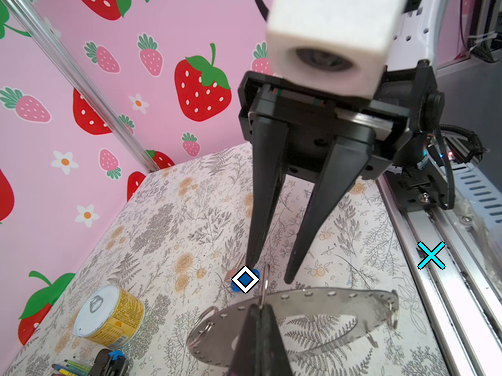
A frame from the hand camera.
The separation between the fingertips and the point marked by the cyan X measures 27.9cm.
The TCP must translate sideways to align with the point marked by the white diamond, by 2.1cm left.
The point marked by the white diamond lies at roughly 34.4cm from the camera.
